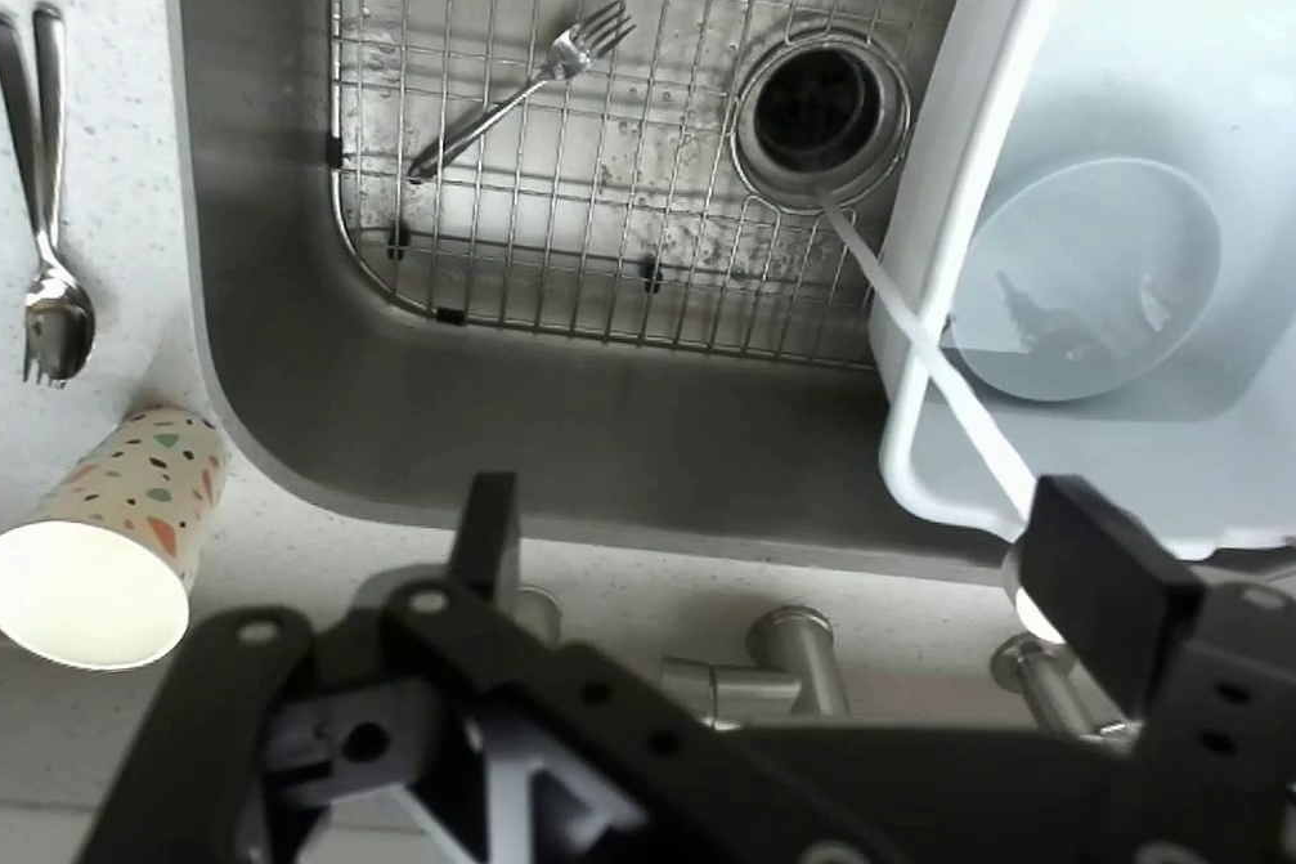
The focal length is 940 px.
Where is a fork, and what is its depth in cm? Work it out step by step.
Position in the image: (588, 41)
Edges: (408, 169), (626, 13)
Apparent span = √((626 − 408)² + (169 − 13)²) = 268 px
True span ≈ 18.3 cm
Distance = focal length × true span / apparent span = 940 × 18.3 / 268 = 64.2 cm
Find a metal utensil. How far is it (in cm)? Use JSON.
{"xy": [55, 295], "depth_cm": 44.1}
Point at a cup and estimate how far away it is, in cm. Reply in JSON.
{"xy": [85, 576], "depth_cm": 41.3}
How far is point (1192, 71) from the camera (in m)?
0.59
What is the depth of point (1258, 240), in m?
0.63
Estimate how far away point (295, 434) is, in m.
0.56
